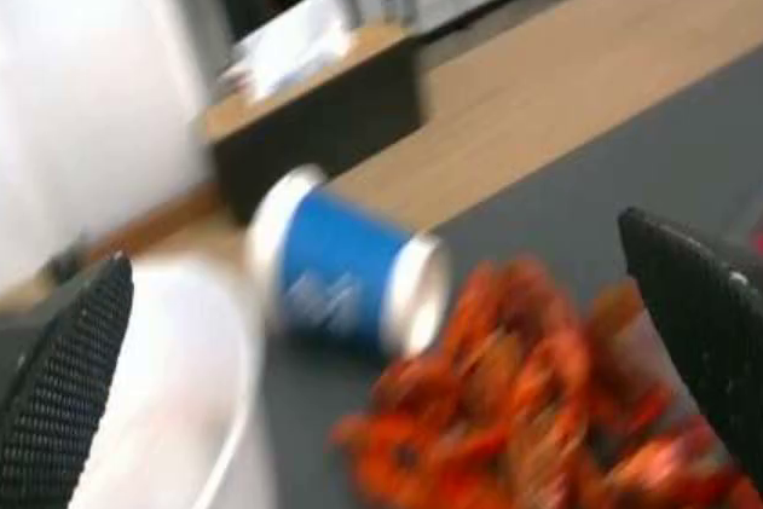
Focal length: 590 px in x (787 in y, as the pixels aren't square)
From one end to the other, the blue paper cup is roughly 137 millimeters.
